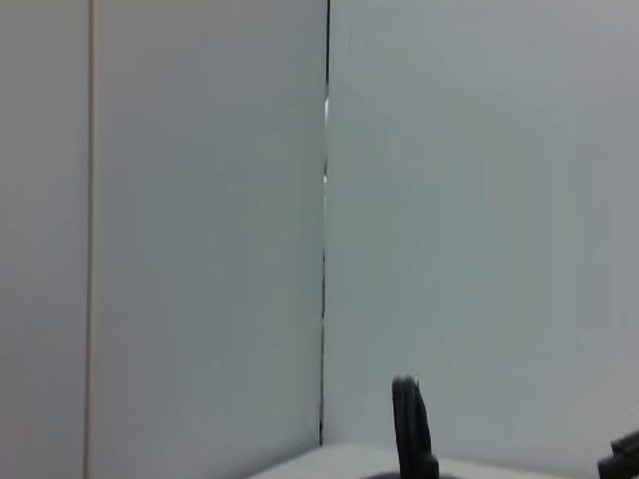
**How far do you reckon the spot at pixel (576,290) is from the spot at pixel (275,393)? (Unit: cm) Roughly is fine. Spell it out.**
Thirty-three centimetres.

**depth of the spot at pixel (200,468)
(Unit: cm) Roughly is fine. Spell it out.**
Seventy-seven centimetres.

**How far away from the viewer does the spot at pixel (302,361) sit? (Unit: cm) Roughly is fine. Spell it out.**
Ninety-four centimetres.

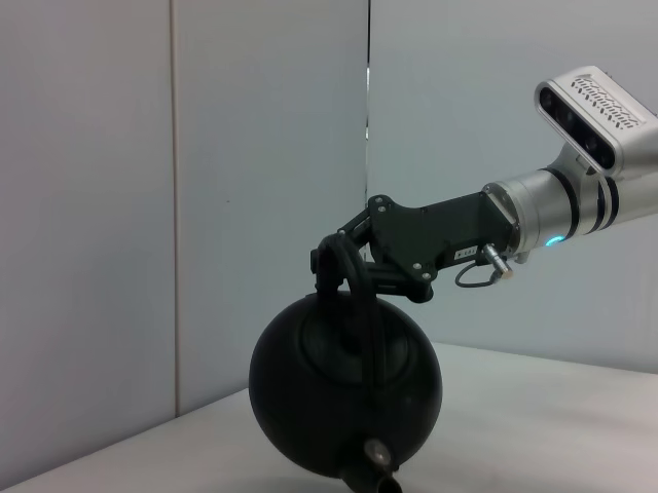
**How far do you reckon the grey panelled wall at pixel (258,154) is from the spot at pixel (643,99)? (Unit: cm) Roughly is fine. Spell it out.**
Forty-six centimetres.

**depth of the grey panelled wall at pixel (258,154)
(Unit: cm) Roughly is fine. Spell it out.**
Seventy centimetres.

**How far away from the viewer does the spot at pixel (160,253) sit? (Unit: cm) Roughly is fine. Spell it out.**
Fifty-eight centimetres.

